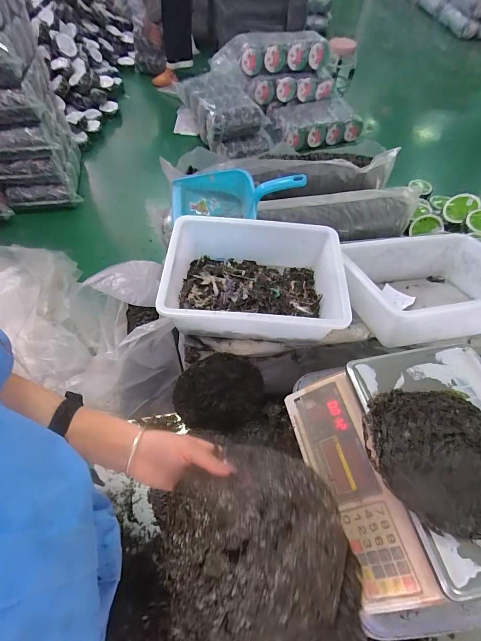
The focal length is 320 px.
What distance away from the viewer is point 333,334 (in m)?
0.694

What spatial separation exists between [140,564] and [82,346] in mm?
1027

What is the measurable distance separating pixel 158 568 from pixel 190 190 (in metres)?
0.880

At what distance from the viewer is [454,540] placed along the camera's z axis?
390 millimetres

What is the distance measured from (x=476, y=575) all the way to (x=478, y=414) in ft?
0.668

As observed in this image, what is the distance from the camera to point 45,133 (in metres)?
1.812

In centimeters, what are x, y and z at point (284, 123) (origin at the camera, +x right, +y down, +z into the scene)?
(31.6, -142.1, 247.0)

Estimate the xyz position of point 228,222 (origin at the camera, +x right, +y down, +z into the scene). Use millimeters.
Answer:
(-27, -205, 703)

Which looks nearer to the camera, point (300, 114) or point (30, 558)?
point (30, 558)

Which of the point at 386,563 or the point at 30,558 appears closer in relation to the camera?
the point at 30,558

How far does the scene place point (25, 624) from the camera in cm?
17.9

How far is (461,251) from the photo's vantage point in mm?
817

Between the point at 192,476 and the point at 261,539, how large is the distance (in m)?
0.105

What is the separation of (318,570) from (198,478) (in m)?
0.158

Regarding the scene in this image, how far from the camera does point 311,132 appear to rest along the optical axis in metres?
2.465

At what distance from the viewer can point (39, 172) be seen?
1.936 metres

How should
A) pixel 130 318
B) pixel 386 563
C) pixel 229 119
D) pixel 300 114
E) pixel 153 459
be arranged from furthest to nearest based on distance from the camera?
1. pixel 300 114
2. pixel 229 119
3. pixel 130 318
4. pixel 386 563
5. pixel 153 459

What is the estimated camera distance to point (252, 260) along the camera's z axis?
2.519 ft

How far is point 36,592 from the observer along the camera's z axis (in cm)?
19.0

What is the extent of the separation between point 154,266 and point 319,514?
0.849 metres

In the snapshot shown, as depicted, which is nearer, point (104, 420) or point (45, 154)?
point (104, 420)

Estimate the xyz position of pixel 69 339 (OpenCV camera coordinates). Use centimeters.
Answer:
(-74.9, 8.9, 137.5)

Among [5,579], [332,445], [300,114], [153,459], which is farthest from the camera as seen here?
[300,114]
